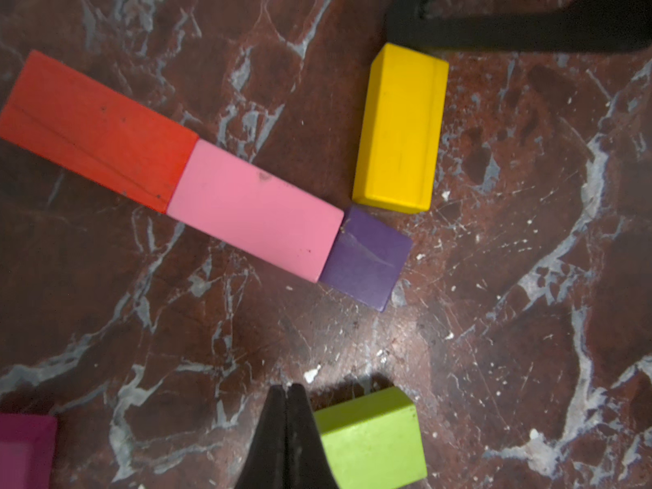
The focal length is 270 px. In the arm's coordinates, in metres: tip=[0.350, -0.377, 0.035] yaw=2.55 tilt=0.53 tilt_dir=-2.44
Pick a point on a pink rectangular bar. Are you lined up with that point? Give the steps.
Pink rectangular bar: at (230, 199)
Where the gripper would land: (279, 372)
Offset right in the picture ≈ -0.020 m
Offset up in the picture ≈ 0.065 m
Picture right, in the arm's axes = (cos(yaw), sin(yaw)) = (cos(2.55), sin(2.55)) = (-0.830, 0.558)
Picture up, in the arm's axes = (-sin(yaw), cos(yaw)) = (-0.558, -0.830)
Move = offset right × picture right + offset up × picture up = -0.020 × (-0.830, 0.558) + 0.065 × (-0.558, -0.830) = (-0.020, -0.065) m
Goal = tip + move = (0.350, -0.377) + (-0.020, -0.065) = (0.330, -0.442) m
Distance to move = √((-0.020)² + (-0.065)²) = 0.068 m
Lined up (within 0.02 m)? 0.068 ≥ 0.02, so no
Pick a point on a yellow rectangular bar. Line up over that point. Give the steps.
Yellow rectangular bar: at (407, 82)
Where the gripper would land: (279, 372)
Offset right in the picture ≈ 0.050 m
Offset up in the picture ≈ 0.112 m
Picture right, in the arm's axes = (cos(yaw), sin(yaw)) = (cos(2.55), sin(2.55)) = (-0.830, 0.558)
Picture up, in the arm's axes = (-sin(yaw), cos(yaw)) = (-0.558, -0.830)
Move = offset right × picture right + offset up × picture up = 0.050 × (-0.830, 0.558) + 0.112 × (-0.558, -0.830) = (-0.104, -0.065) m
Goal = tip + move = (0.350, -0.377) + (-0.104, -0.065) = (0.246, -0.442) m
Distance to move = √((-0.104)² + (-0.065)²) = 0.123 m
Lined up before moving (within 0.02 m)? 0.123 ≥ 0.02, so no
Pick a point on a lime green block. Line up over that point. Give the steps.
Lime green block: at (369, 428)
Where the gripper would land: (279, 372)
Offset right in the picture ≈ 0.033 m
Offset up in the picture ≈ -0.017 m
Picture right, in the arm's axes = (cos(yaw), sin(yaw)) = (cos(2.55), sin(2.55)) = (-0.830, 0.558)
Picture up, in the arm's axes = (-sin(yaw), cos(yaw)) = (-0.558, -0.830)
Move = offset right × picture right + offset up × picture up = 0.033 × (-0.830, 0.558) + (-0.017) × (-0.558, -0.830) = (-0.018, 0.033) m
Goal = tip + move = (0.350, -0.377) + (-0.018, 0.033) = (0.332, -0.344) m
Distance to move = √((-0.018)² + 0.033²) = 0.038 m
Lined up before moving (within 0.02 m)? 0.038 ≥ 0.02, so no
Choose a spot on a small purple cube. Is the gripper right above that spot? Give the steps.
Small purple cube: at (369, 253)
Where the gripper would land: (279, 372)
Offset right in the picture ≈ 0.034 m
Offset up in the picture ≈ 0.047 m
Picture right, in the arm's axes = (cos(yaw), sin(yaw)) = (cos(2.55), sin(2.55)) = (-0.830, 0.558)
Picture up, in the arm's axes = (-sin(yaw), cos(yaw)) = (-0.558, -0.830)
Move = offset right × picture right + offset up × picture up = 0.034 × (-0.830, 0.558) + 0.047 × (-0.558, -0.830) = (-0.054, -0.020) m
Goal = tip + move = (0.350, -0.377) + (-0.054, -0.020) = (0.296, -0.397) m
Distance to move = √((-0.054)² + (-0.020)²) = 0.058 m
Lined up (within 0.02 m)? 0.058 ≥ 0.02, so no
